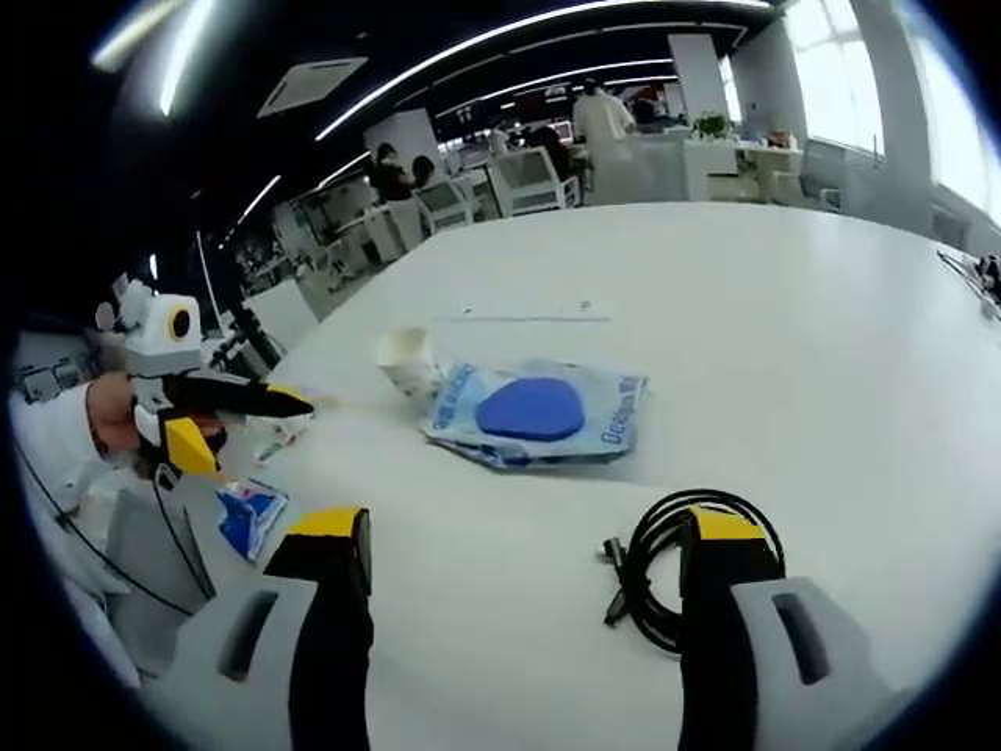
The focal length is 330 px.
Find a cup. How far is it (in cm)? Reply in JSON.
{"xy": [418, 371], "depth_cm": 33.8}
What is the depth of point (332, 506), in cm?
29.8
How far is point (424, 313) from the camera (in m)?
0.603
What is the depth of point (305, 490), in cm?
32.3
